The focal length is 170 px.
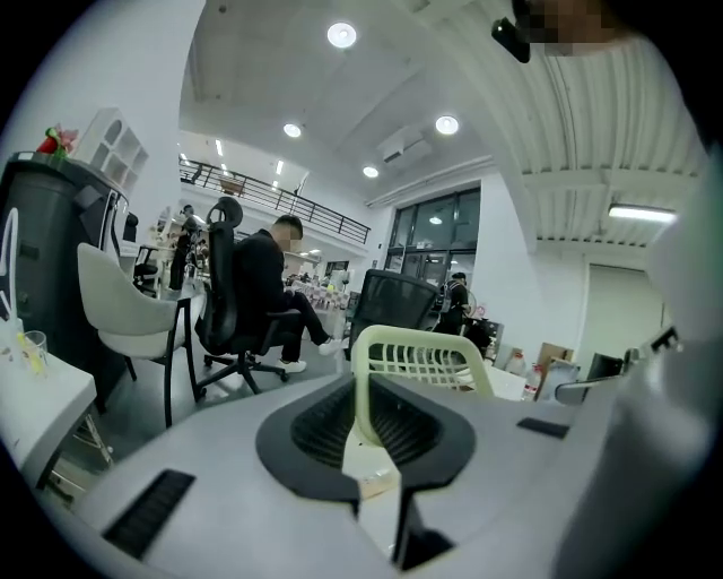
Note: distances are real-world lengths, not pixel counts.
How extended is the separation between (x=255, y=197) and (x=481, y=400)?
6363 millimetres

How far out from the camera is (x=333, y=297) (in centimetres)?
232.5

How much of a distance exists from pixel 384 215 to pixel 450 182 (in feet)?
9.247

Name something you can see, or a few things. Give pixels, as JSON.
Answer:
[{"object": "soap dish", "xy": [421, 360]}]

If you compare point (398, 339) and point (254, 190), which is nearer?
point (398, 339)

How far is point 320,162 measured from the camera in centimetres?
534.2

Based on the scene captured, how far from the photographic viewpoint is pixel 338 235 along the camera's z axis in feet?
20.809

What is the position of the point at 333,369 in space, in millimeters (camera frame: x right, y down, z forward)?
(-268, 799, 1627)

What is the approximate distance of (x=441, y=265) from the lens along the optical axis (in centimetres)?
464.8

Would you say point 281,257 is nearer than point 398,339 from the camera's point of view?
No

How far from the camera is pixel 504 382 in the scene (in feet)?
2.844

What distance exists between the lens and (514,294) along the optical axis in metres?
2.698

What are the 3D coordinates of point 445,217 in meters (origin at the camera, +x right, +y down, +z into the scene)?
(2.658, -2.269, 4.771)

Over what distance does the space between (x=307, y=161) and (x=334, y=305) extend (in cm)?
591.5

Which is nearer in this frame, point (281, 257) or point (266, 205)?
point (281, 257)

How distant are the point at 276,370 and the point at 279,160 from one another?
682.8cm

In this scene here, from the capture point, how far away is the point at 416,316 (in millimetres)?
1086

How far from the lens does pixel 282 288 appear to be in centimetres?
90.9
